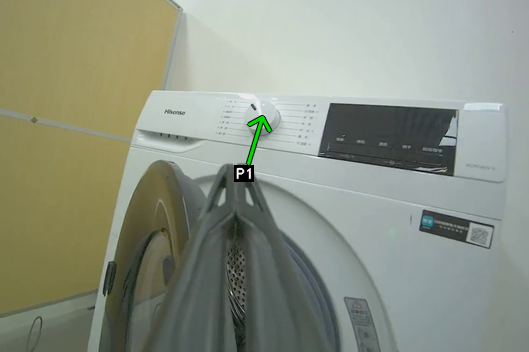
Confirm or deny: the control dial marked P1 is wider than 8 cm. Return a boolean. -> false
